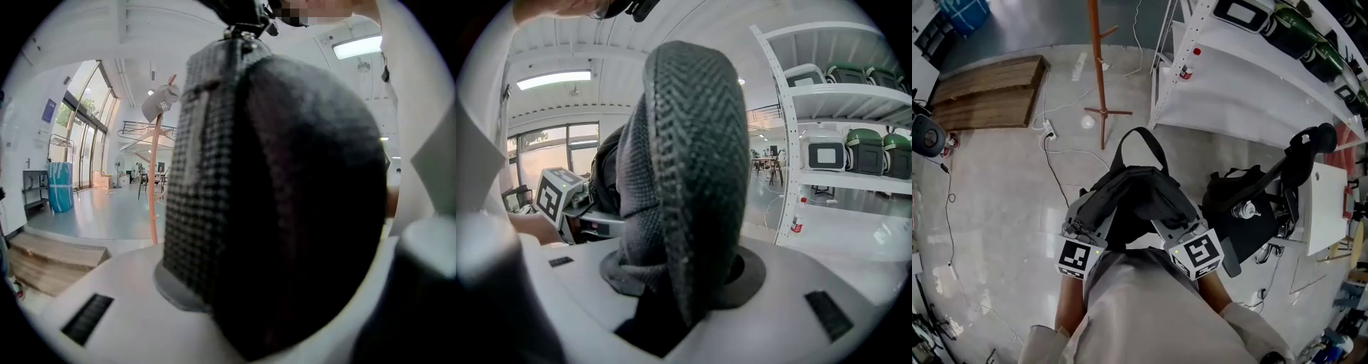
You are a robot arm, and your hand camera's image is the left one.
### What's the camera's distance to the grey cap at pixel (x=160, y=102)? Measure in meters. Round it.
~0.41 meters

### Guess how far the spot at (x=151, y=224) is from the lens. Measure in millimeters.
~515 millimeters

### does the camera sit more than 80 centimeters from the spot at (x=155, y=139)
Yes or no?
No

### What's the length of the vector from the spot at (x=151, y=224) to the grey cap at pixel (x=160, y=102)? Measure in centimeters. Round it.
~67 centimeters

